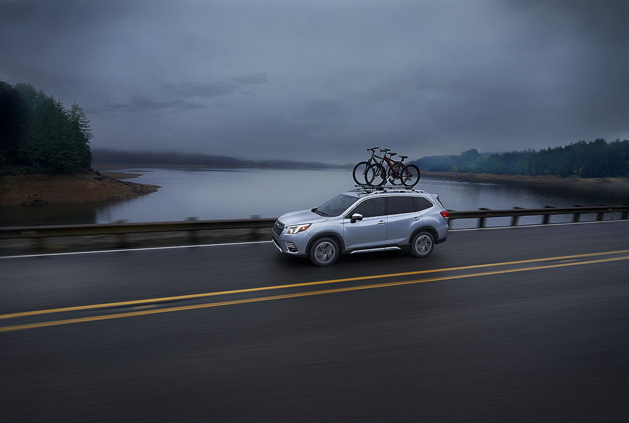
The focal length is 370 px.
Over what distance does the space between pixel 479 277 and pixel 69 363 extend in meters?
6.85

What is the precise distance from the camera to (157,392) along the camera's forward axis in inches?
135

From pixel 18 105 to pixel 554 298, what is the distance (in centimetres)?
8920

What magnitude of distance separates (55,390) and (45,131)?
251ft

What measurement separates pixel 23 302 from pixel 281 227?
4674mm

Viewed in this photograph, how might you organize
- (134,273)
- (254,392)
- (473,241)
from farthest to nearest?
(473,241) → (134,273) → (254,392)

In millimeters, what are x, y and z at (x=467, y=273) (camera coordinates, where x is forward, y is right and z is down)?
(7664, 3201, 1288)

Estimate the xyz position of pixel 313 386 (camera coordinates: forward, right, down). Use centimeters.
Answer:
(357, -1, 170)

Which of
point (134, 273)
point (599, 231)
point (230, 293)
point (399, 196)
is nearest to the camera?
point (230, 293)

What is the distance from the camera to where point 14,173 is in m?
53.6

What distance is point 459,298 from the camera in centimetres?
611

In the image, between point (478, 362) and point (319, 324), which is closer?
point (478, 362)

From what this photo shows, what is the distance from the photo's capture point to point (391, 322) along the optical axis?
5.11m

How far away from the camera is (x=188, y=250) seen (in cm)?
969

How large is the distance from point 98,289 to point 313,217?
4.35m

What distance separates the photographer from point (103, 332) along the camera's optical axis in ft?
15.3

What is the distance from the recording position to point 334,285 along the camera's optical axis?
6.72m

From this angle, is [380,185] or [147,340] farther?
[380,185]

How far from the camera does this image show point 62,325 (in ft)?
15.9

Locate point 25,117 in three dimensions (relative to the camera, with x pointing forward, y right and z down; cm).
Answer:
(6812, -5362, -1739)

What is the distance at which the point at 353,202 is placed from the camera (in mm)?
8578

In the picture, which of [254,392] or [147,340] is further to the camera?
[147,340]

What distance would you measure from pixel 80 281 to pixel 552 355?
7.51 m
